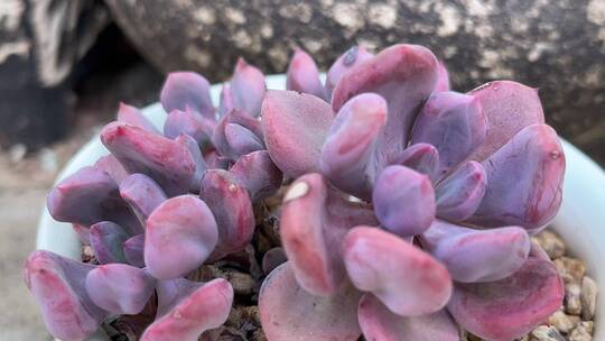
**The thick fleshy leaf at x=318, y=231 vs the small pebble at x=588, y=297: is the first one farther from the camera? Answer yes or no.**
No.

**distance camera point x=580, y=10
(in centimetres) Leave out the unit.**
26.6

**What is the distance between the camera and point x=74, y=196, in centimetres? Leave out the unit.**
18.6

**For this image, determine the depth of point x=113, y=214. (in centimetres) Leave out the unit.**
19.1

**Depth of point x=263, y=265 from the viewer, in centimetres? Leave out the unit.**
19.4

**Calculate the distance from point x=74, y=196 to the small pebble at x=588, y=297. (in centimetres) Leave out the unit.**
9.4

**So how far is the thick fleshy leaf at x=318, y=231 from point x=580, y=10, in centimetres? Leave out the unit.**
12.9

